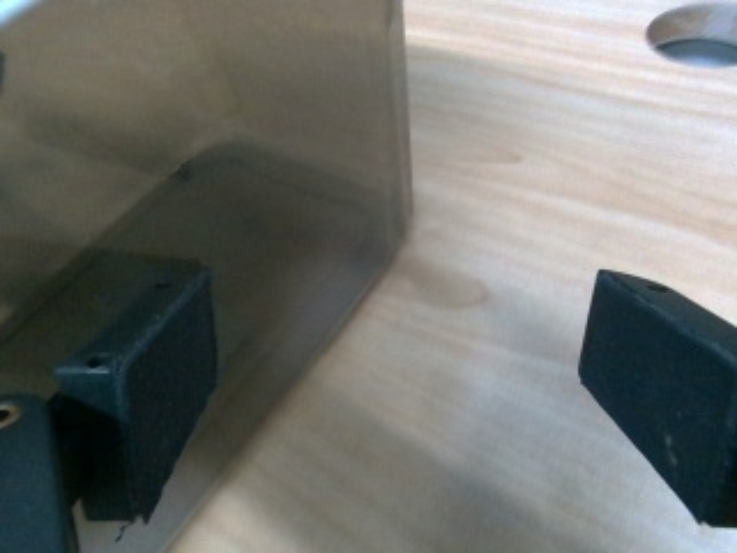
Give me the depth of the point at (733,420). ~67 mm.
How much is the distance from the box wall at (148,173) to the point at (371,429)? ~96 mm.
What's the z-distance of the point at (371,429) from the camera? ~145 mm.
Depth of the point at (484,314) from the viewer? ~160 mm.
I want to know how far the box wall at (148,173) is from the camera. ~80 mm.
